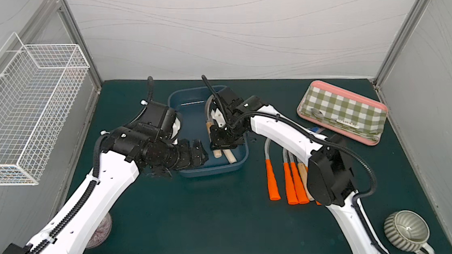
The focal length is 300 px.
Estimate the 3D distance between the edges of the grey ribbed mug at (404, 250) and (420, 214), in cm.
10.8
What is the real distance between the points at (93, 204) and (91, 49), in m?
0.841
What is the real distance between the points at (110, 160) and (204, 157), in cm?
29.1
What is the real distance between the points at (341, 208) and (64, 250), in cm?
50.4
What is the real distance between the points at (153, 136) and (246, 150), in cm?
42.4
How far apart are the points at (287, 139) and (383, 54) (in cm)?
78.0
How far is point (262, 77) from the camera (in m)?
1.259
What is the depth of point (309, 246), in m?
0.836
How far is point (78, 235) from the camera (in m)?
0.421
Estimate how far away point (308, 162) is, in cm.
57.8
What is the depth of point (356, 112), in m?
1.135
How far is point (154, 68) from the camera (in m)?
1.213
